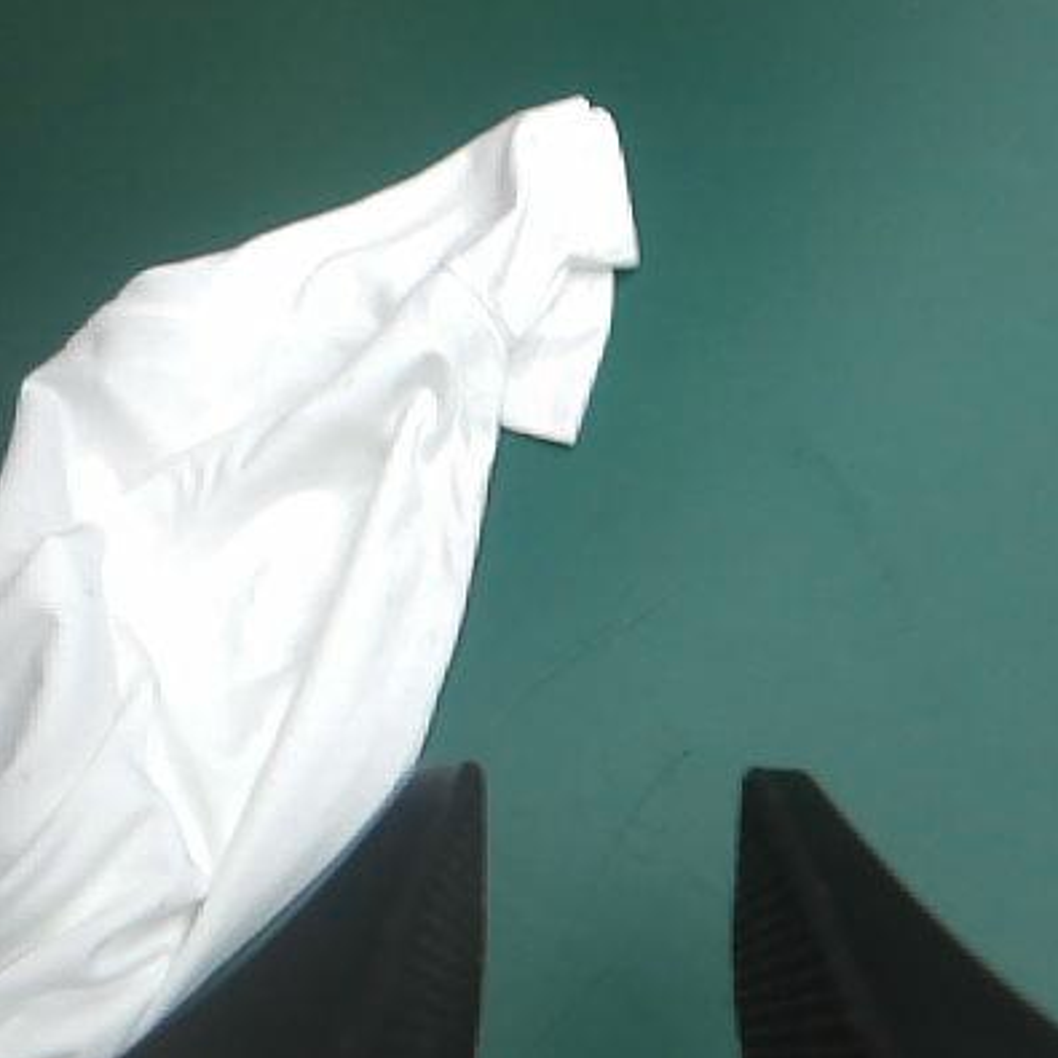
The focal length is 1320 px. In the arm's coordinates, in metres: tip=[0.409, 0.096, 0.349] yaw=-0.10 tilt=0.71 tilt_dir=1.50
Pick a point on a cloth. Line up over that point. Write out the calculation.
Cloth: at (172, 670)
Where the gripper would land: (615, 949)
Offset right in the image ≈ -0.128 m
Offset up in the image ≈ 0.074 m
Image right, in the arm's axes = (cos(yaw), sin(yaw)) = (cos(-0.10), sin(-0.10)) = (0.995, -0.100)
Image up, in the arm's axes = (-sin(yaw), cos(yaw)) = (0.100, 0.995)
Move = offset right × image right + offset up × image up = -0.128 × (0.995, -0.100) + 0.074 × (0.100, 0.995) = (-0.120, 0.086) m
Goal = tip + move = (0.409, 0.096) + (-0.120, 0.086) = (0.289, 0.182) m
Distance to move = √((-0.120)² + 0.086²) = 0.148 m
Lined up already (within 0.02 m)? 0.148 ≥ 0.02, so no
